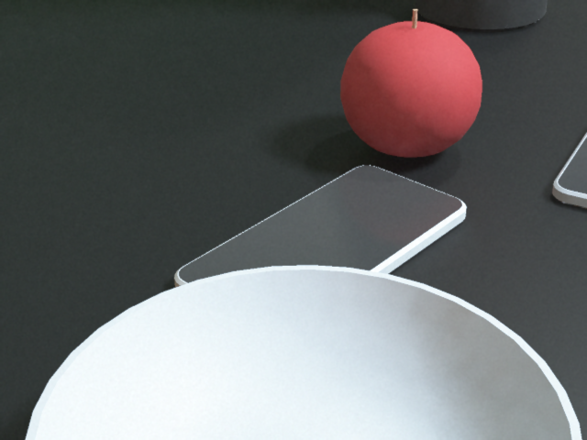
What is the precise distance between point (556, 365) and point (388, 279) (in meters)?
0.082

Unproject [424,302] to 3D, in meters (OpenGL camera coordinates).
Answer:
(0.050, -0.031, -0.373)

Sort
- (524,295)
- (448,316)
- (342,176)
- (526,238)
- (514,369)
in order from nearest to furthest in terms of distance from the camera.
(514,369) < (448,316) < (524,295) < (526,238) < (342,176)

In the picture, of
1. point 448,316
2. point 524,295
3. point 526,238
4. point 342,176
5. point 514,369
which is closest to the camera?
point 514,369

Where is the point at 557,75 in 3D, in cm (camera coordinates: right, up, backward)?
(17.7, 9.7, -65.7)

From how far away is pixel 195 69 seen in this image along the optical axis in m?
0.673

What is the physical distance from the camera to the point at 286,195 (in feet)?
1.713

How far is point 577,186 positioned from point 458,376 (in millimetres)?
190

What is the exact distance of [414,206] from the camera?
0.495 m

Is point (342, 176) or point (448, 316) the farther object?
point (342, 176)

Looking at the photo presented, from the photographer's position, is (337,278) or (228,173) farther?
(228,173)

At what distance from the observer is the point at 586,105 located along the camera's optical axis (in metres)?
0.615

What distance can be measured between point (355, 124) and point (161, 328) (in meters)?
0.211

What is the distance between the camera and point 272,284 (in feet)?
1.265

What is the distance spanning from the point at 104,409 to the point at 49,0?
0.537 meters

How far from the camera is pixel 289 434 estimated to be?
362 millimetres

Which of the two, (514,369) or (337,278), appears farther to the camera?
(337,278)

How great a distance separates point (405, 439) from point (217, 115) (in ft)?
0.997

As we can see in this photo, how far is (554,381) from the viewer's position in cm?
32.7

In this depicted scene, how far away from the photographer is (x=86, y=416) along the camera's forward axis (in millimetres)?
336

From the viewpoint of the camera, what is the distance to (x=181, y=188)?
20.87 inches

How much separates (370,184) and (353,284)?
0.139 meters

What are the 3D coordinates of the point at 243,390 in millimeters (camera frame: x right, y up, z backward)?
(-19, -65, -374)
